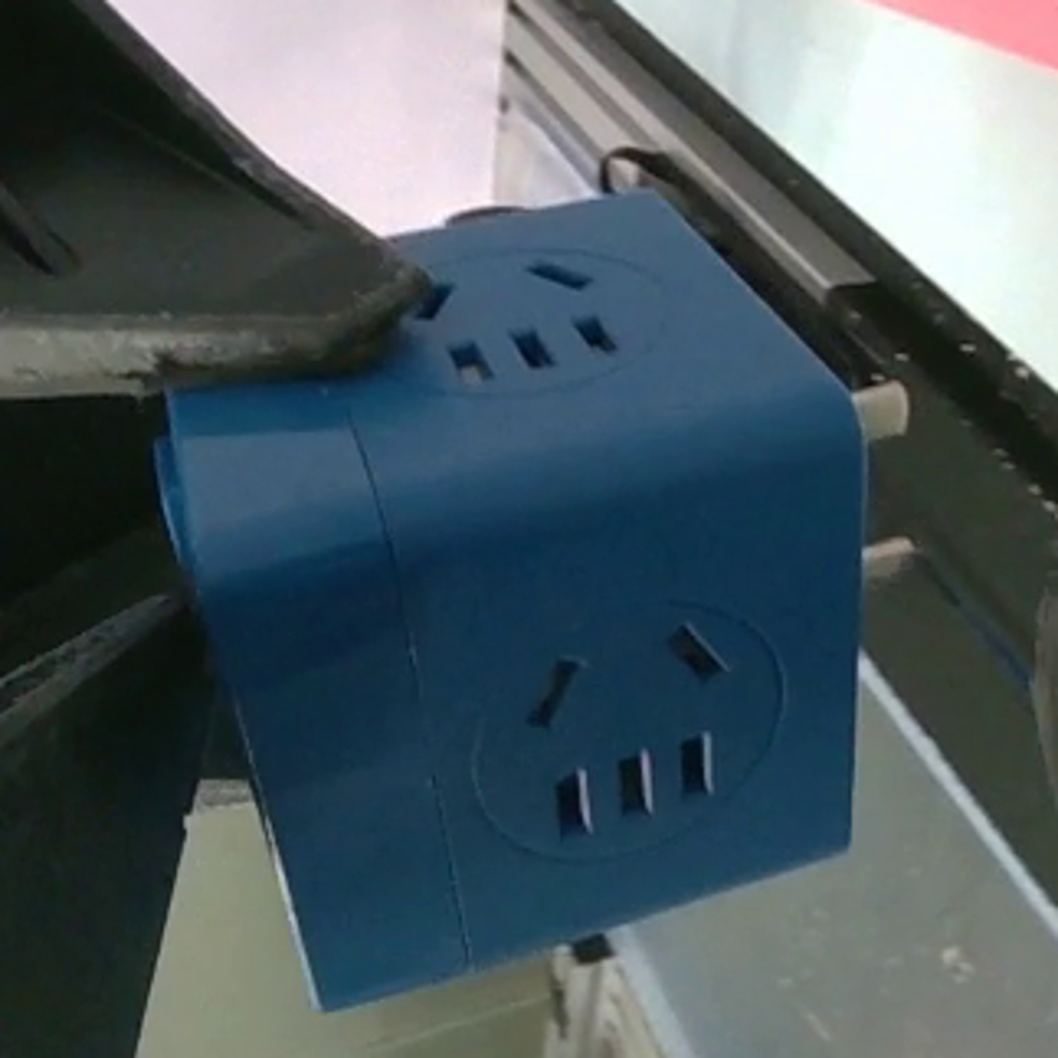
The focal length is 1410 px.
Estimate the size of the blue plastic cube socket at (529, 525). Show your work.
Actual span ~ 7.5 cm
Opposite edges: (438, 230), (649, 912)
Apparent span = sqrt((649 - 438)**2 + (912 - 230)**2) = 714 px
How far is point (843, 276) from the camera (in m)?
0.532
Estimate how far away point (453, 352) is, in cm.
13.6
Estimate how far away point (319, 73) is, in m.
0.795
